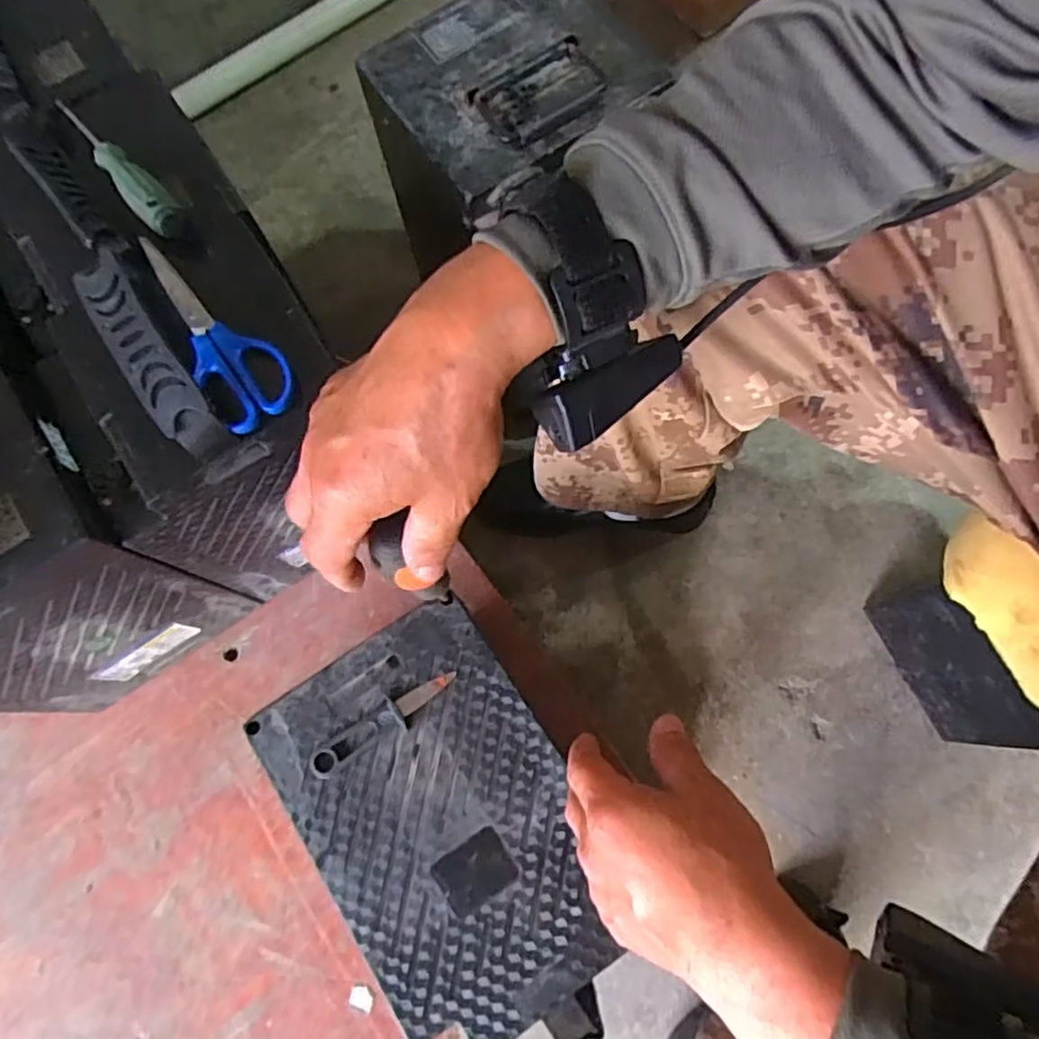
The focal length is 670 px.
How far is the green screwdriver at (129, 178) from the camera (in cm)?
45.6
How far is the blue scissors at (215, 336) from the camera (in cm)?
42.6
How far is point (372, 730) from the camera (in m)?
0.465
